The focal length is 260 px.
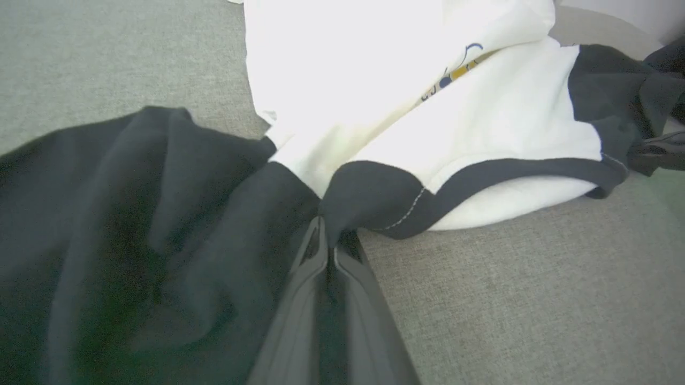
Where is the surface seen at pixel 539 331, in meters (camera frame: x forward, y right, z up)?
(0.126, 0.098, -0.072)

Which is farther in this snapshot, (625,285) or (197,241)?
(625,285)

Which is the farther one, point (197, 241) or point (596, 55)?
point (596, 55)

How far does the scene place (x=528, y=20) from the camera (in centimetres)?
21.9

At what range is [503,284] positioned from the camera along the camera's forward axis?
131 mm

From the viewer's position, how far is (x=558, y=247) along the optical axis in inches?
5.69

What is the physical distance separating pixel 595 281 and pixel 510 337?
0.222 ft

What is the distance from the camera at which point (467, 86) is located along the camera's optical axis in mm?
174

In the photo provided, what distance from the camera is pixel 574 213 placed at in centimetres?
15.6

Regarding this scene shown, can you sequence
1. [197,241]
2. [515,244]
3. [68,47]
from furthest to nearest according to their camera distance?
[68,47] → [515,244] → [197,241]

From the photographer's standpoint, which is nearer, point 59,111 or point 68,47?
point 59,111

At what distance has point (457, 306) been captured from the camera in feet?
0.40

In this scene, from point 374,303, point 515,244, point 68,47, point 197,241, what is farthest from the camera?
point 68,47

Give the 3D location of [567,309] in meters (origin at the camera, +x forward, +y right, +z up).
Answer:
(0.133, 0.119, -0.065)

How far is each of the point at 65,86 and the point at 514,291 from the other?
0.28 meters

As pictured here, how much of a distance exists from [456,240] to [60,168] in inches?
7.66

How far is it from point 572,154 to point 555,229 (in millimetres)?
47

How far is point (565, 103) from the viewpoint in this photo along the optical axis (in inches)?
7.78

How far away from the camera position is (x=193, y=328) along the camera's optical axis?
0.11 meters

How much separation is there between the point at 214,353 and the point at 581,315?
0.590 ft

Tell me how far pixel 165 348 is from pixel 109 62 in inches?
7.15

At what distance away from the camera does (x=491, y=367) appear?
117mm

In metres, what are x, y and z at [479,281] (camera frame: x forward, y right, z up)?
(0.129, 0.069, -0.047)
